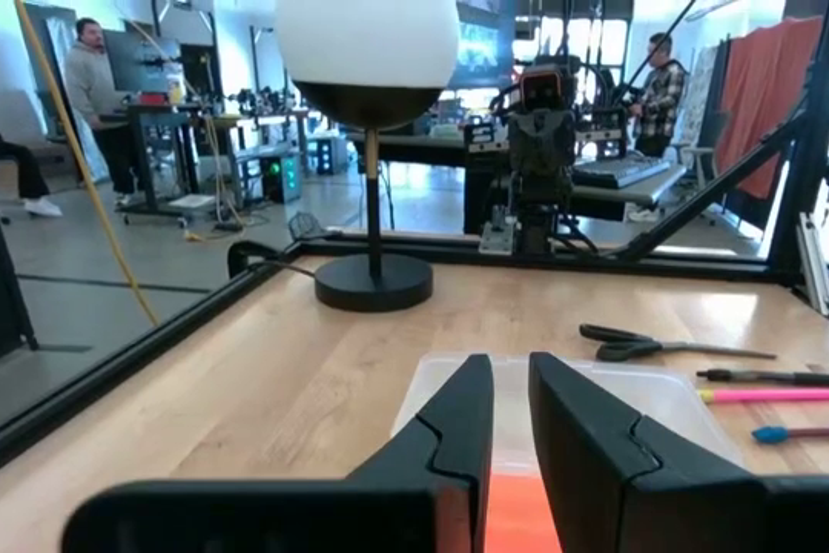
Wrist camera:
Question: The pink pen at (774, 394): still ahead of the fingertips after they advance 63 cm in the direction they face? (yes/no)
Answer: no

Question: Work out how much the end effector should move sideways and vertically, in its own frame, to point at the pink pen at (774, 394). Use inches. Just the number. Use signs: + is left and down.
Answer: (-10.8, 7.6)

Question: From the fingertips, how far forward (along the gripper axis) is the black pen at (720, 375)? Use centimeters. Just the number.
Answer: 32.0

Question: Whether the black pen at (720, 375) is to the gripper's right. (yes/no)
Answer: yes

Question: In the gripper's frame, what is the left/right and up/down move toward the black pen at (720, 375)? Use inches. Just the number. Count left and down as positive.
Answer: (-9.4, 7.5)

